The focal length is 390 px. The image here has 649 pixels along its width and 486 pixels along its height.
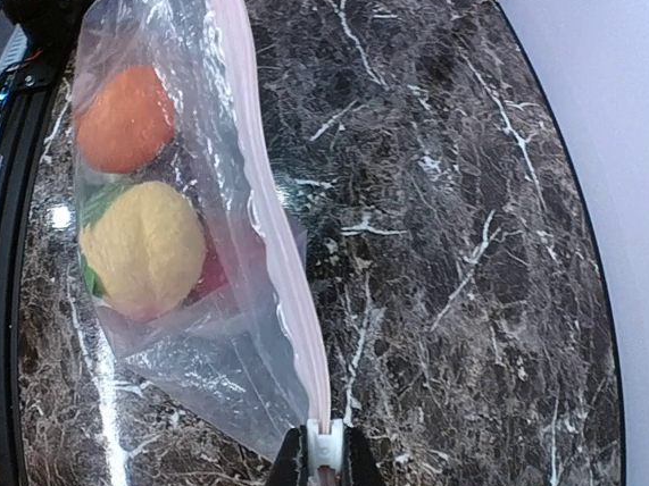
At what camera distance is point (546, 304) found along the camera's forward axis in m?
0.412

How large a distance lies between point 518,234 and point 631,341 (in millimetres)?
238

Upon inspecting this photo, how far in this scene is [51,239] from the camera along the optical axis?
1.105 feet

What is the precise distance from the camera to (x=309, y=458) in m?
0.085

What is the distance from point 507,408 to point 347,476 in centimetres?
37.5

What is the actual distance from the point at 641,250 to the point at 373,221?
372mm

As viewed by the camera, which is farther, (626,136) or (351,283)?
(626,136)

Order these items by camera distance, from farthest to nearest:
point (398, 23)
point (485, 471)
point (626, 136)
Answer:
point (398, 23) → point (626, 136) → point (485, 471)

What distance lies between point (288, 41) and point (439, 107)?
217 millimetres

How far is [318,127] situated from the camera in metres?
0.430

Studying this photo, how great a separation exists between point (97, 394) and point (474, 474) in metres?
0.384

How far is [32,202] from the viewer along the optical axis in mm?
344

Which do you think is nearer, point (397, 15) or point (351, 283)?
point (351, 283)

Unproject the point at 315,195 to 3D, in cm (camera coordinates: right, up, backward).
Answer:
(-0.9, 4.9, -40.3)

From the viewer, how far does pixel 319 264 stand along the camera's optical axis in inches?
14.95

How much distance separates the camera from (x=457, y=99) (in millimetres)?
485

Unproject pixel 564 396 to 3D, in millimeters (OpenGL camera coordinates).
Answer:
(286, -183, -379)

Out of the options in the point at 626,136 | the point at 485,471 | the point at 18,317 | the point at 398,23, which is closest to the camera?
the point at 18,317

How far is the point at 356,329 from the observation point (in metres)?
0.366

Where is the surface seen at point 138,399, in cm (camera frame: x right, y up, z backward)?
(-17.1, -14.3, -30.9)

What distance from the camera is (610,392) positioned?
1.285 ft

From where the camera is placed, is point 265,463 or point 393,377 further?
point 393,377

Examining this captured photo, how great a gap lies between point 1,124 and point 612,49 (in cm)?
83.1
